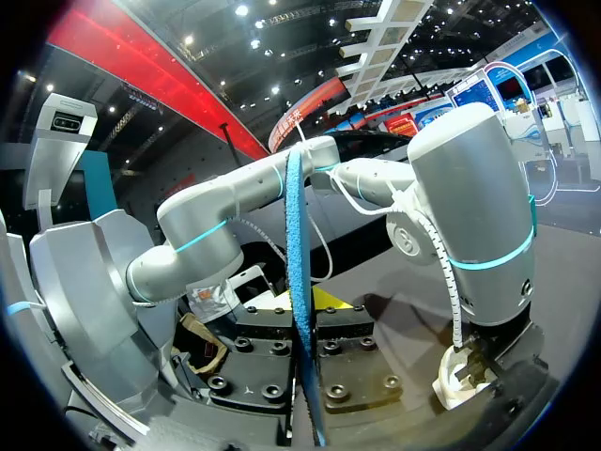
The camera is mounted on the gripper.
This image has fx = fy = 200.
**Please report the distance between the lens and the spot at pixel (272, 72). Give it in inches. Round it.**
around 191 inches

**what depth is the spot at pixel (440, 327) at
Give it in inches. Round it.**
around 14 inches

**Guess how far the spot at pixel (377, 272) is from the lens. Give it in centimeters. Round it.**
around 81 centimeters

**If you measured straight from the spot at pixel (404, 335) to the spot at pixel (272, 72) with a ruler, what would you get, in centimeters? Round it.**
around 656 centimeters

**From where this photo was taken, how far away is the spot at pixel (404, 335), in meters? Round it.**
around 0.41 meters

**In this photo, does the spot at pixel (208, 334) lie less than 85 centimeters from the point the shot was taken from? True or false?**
false

